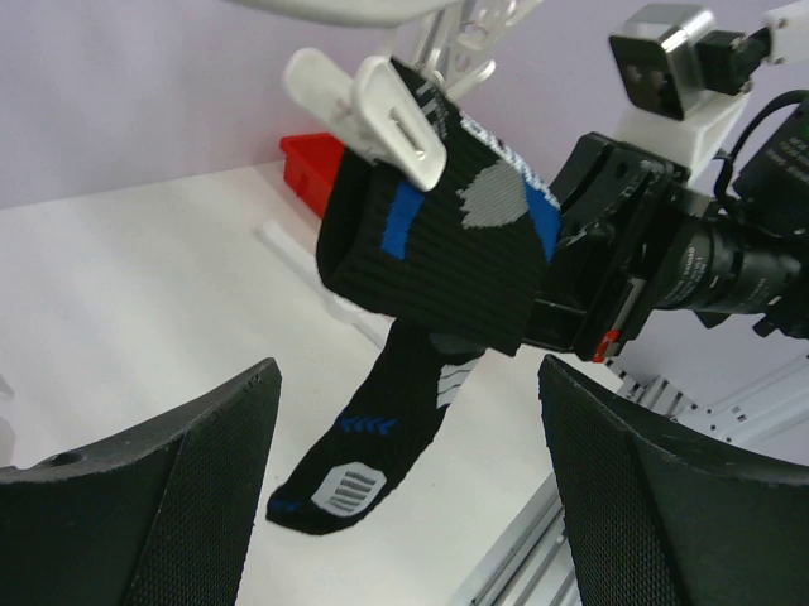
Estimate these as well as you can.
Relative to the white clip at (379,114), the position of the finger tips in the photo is lower.
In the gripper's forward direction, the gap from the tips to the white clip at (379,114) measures 5 cm.
